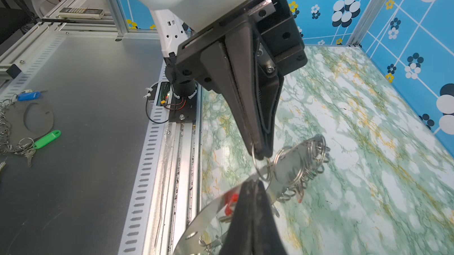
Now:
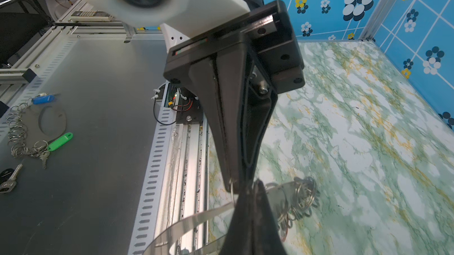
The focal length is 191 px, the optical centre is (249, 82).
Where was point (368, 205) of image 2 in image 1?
[355, 200]
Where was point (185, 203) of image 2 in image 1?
[177, 201]
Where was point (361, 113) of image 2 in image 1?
[349, 114]
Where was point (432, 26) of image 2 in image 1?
[413, 34]
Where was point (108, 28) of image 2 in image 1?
[98, 26]
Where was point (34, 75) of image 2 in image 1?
[18, 71]
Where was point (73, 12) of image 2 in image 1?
[62, 8]
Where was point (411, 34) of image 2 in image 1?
[394, 41]
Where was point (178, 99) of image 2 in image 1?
[171, 98]
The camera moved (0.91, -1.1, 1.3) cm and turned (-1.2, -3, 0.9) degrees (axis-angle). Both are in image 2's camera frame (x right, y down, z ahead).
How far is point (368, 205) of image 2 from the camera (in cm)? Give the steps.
In image 1: (355, 200)
Lens distortion: small, but non-square pixels can throw off triangulation
Estimated depth ≈ 41.4 cm
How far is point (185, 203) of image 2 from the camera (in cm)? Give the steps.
In image 1: (177, 201)
Lens distortion: small, but non-square pixels can throw off triangulation
Estimated depth ≈ 38.9 cm
